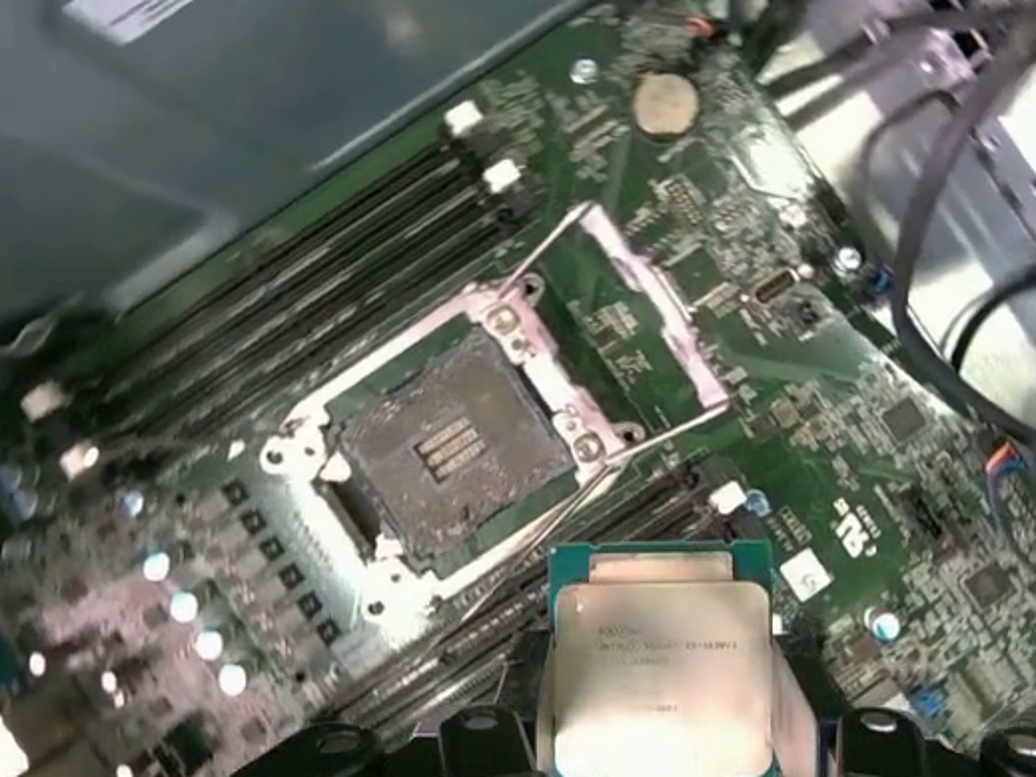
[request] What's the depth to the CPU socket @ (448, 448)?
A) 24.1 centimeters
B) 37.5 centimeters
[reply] A
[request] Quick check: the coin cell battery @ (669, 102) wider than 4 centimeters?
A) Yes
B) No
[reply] B
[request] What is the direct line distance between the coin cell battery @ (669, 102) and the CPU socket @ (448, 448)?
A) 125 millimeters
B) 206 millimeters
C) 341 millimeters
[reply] A
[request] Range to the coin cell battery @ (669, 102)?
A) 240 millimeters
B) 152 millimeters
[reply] A
